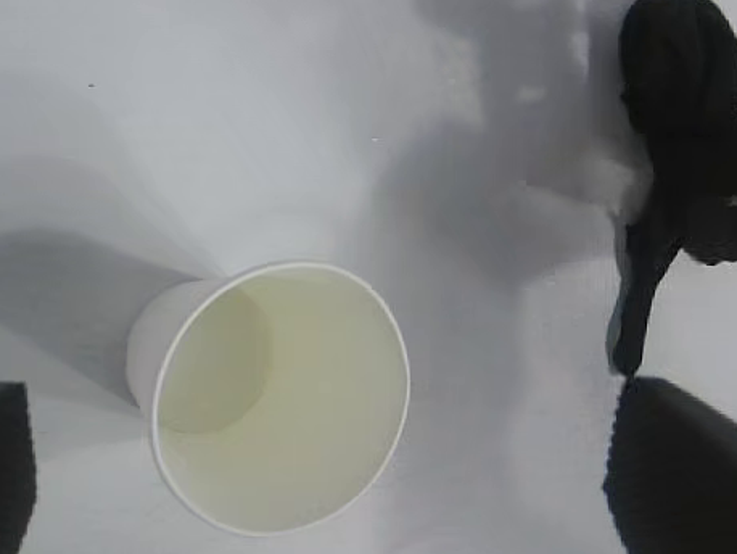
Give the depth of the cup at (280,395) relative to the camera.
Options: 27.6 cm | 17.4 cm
27.6 cm
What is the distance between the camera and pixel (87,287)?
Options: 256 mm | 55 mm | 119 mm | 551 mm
256 mm
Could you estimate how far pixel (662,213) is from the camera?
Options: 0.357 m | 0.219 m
0.357 m
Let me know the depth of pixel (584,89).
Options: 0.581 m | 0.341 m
0.341 m
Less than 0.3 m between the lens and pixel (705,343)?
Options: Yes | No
No
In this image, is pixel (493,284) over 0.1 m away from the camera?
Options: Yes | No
Yes
